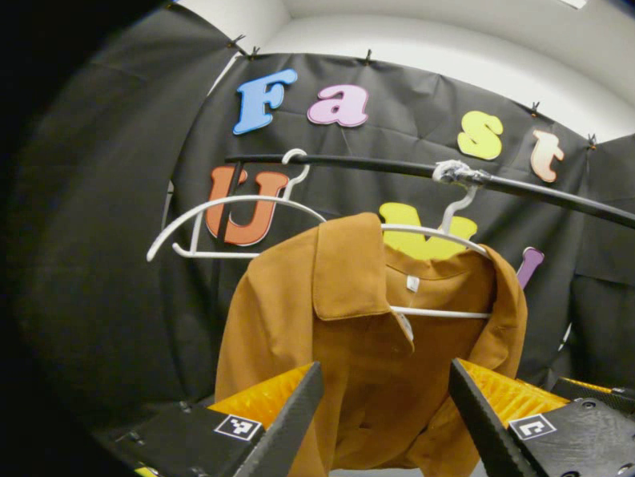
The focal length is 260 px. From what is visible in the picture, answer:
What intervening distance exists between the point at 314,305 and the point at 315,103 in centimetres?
87.0

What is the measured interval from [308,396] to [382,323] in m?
0.121

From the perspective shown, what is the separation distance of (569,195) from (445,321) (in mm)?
208

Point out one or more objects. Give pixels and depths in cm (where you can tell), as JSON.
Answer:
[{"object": "brown collared shirt", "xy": [359, 345], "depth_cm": 22.2}, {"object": "black rail", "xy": [557, 196], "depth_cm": 16.4}, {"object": "white hanger", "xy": [440, 313]}]

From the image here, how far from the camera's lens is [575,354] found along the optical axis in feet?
1.632

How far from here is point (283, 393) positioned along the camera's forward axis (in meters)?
0.104

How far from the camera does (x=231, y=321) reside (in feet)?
0.720

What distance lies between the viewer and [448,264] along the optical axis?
0.831 ft

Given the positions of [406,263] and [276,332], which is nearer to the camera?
[276,332]

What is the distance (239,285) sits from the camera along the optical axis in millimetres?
222

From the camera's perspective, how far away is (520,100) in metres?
0.709

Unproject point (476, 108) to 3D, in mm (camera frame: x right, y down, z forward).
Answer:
(528, -569, 708)

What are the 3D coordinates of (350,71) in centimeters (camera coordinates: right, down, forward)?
(6.1, -74.5, 81.7)

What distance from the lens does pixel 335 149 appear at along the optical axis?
80.6 cm

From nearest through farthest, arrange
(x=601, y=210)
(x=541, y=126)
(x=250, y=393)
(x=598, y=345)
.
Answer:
(x=250, y=393), (x=601, y=210), (x=598, y=345), (x=541, y=126)

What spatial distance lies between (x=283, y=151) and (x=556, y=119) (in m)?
1.187

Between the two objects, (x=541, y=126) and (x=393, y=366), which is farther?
(x=541, y=126)

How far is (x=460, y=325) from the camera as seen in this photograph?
0.240 m
